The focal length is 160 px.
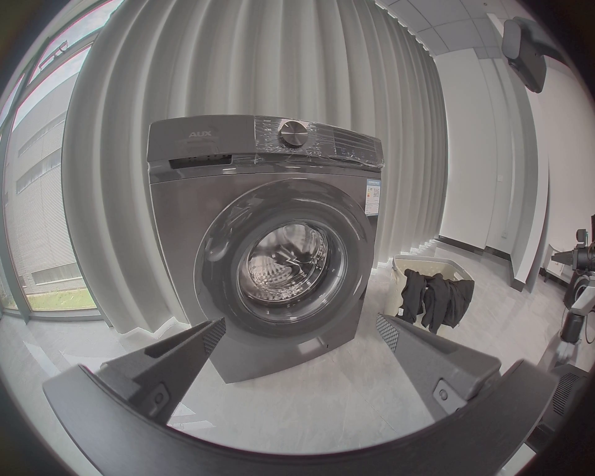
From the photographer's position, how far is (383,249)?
132.9 cm

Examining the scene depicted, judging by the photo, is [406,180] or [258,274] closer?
[258,274]

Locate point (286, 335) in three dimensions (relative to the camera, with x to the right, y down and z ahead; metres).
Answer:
(-0.032, 0.284, 0.425)

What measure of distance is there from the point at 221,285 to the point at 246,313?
0.354 feet

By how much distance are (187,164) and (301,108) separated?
2.475 feet

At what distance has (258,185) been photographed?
314mm

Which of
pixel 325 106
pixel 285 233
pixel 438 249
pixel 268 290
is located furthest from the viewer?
pixel 438 249

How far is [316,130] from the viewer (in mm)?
329

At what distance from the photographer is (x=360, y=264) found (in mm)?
451

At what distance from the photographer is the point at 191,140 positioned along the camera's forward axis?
0.775 ft

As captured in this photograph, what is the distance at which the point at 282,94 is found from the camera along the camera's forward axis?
2.056ft

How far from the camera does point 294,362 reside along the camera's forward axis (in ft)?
1.78

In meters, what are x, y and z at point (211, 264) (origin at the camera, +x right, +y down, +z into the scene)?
(-0.168, 0.052, 0.292)

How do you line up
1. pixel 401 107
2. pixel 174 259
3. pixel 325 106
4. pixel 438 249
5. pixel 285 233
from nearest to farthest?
pixel 174 259, pixel 285 233, pixel 325 106, pixel 401 107, pixel 438 249

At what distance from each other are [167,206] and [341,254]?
1.429 ft

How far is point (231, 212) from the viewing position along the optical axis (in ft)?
0.91

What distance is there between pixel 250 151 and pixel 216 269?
0.24m

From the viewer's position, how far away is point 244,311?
1.189 feet

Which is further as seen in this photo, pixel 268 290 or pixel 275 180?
pixel 268 290

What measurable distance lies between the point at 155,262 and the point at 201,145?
25.26 inches

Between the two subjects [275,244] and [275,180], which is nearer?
[275,180]

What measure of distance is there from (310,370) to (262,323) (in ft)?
1.23

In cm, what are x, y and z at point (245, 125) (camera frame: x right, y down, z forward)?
(-10.2, -22.3, 27.0)
